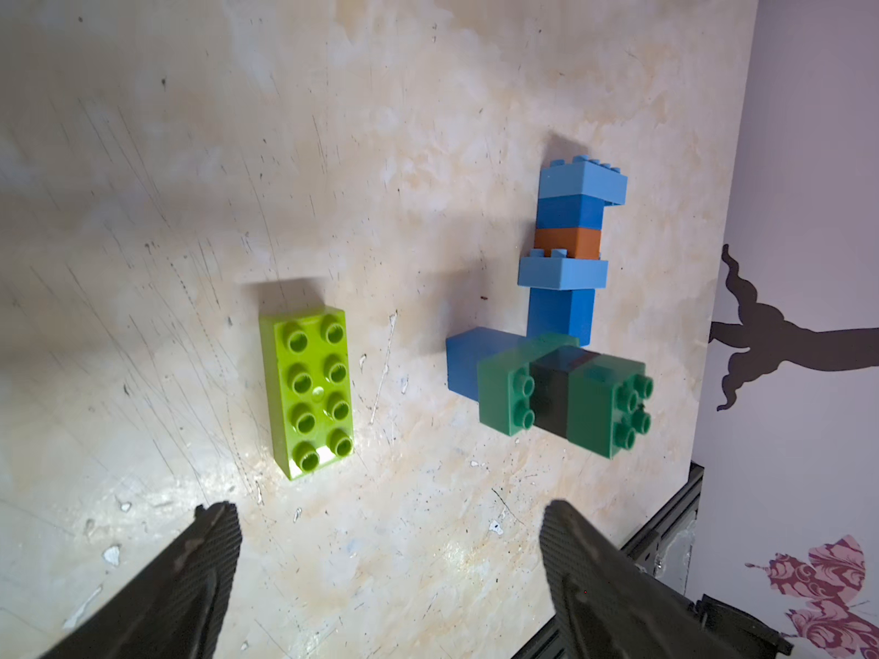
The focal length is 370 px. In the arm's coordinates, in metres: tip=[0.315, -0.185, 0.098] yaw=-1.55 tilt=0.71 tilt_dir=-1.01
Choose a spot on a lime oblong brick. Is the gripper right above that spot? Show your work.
Lime oblong brick: pixel (307, 395)
Spot straight below the gripper: (288, 432)
Offset right in the picture ≈ 0.008 m
Offset up in the picture ≈ 0.014 m
Picture right, in the arm's axes = (cos(yaw), sin(yaw)) = (cos(-1.55), sin(-1.55)) = (0.021, -1.000)
Picture up, in the arm's axes = (-sin(yaw), cos(yaw)) = (1.000, 0.021)
Move = offset right × picture right + offset up × picture up = 0.008 × (0.021, -1.000) + 0.014 × (1.000, 0.021) = (0.014, -0.008) m
New position = tip + move = (0.315, -0.185) + (0.014, -0.008) = (0.329, -0.193) m
Length of the move = √(0.014² + (-0.008)²) = 0.016 m
Lined up (within 0.02 m)? 0.016 < 0.02, so yes
